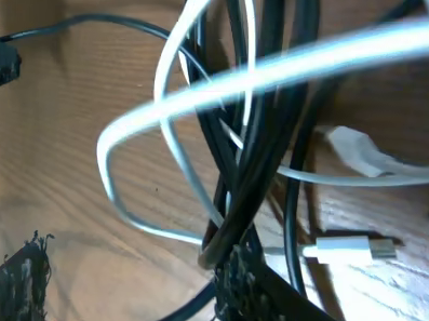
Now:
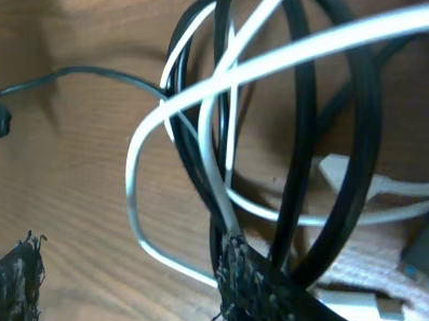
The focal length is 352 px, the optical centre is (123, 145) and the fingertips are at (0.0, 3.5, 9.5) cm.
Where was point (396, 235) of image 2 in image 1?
[411, 199]
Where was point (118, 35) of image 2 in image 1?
out of view
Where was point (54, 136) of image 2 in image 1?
[63, 82]
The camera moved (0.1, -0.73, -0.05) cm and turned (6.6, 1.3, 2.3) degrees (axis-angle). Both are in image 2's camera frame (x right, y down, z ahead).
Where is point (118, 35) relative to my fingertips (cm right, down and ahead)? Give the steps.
Match in image 1: out of view, so can't triangulate
Depth ≈ 22.1 cm
Right of the camera = (x - centre x) · depth / focal length = (118 - 123) · 22.1 / 352 = -0.3 cm
Down from the camera = (y - centre y) · depth / focal length = (35 - 145) · 22.1 / 352 = -6.9 cm
Offset = (right, down, depth) - fingertips = (-0.3, -6.9, 22.1) - (0.0, 3.5, 9.5) = (-0.3, -10.4, 12.6) cm
Would closing now pinch that exact spot? no
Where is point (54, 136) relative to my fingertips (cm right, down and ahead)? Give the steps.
Match in image 1: (63, 82)
Lens distortion: small
Without the rotation = (63, 82) rotated by (-6.6, -1.3, -2.3) degrees = (54, 126)
Parallax in y = 126 - 136 = -10 px
Pixels from centre = 126 - 145 = -19 px
Depth = (focal length · move down - pixels from centre · move ahead) / parallax = (352 · (-0.73) - (-19) · (-0.05)) / (-10) = (-256.96 - 0.95) / (-10) = -257.91 / (-10) = 25.8 cm
Right of the camera = (x - centre x) · depth / focal length = (54 - 123) · 25.8 / 352 = -5.1 cm
Down from the camera = (y - centre y) · depth / focal length = (136 - 145) · 25.8 / 352 = -0.7 cm
Offset = (right, down, depth) - fingertips = (-5.1, -0.7, 25.8) - (0.0, 3.5, 9.5) = (-5.1, -4.2, 16.3) cm
Would closing now pinch that exact spot? no
